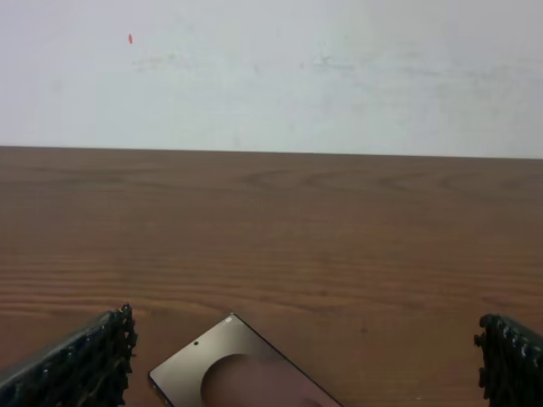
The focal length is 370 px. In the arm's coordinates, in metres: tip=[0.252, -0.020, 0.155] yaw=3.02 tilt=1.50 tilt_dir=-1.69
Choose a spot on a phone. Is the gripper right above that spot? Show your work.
Phone: pixel (229, 371)
Where the gripper would land: below the picture
Gap right in the picture: about -0.050 m
Gap up in the picture: about 0.096 m
Picture right, in the arm's axes = (cos(yaw), sin(yaw)) = (cos(3.02), sin(3.02)) = (-0.993, 0.121)
Picture up, in the arm's axes = (-sin(yaw), cos(yaw)) = (-0.121, -0.993)
Move = gap right * picture right + gap up * picture up = -0.050 * (-0.993, 0.121) + 0.096 * (-0.121, -0.993) = (0.038, -0.101) m
Goal = tip + move = (0.252, -0.020) + (0.038, -0.101) = (0.290, -0.121) m
Length of the move = sqrt(0.038^2 + (-0.101)^2) = 0.108 m
Lined up (within 0.02 m)? 0.108 >= 0.02, so no
